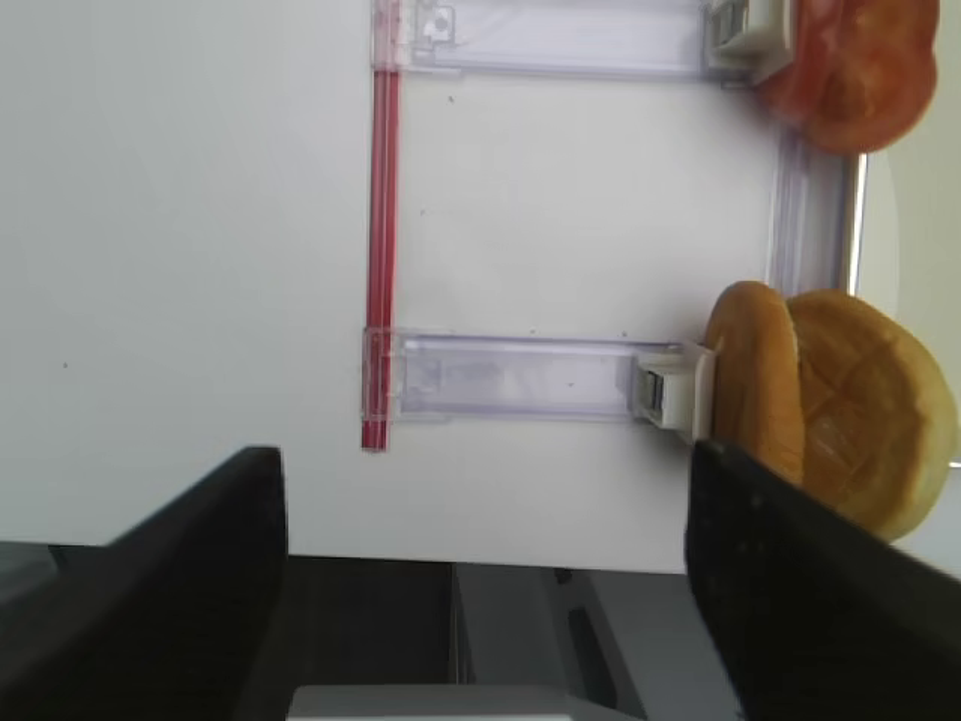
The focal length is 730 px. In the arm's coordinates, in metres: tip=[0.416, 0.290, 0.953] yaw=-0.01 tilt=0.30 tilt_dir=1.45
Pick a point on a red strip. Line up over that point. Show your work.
Red strip: at (382, 262)
Spot straight below the gripper: (465, 356)
Offset right in the image ≈ -0.034 m
Offset up in the image ≈ 0.040 m
Image right, in the arm's axes = (cos(yaw), sin(yaw)) = (cos(-0.01), sin(-0.01)) = (1.000, -0.010)
Image up, in the arm's axes = (-sin(yaw), cos(yaw)) = (0.010, 1.000)
Move = offset right × image right + offset up × image up = -0.034 × (1.000, -0.010) + 0.040 × (0.010, 1.000) = (-0.034, 0.040) m
Goal = tip + move = (0.416, 0.290) + (-0.034, 0.040) = (0.382, 0.330) m
Distance to move = √((-0.034)² + 0.040²) = 0.052 m
Lined up to begin with (within 0.02 m)? 0.052 ≥ 0.02, so no
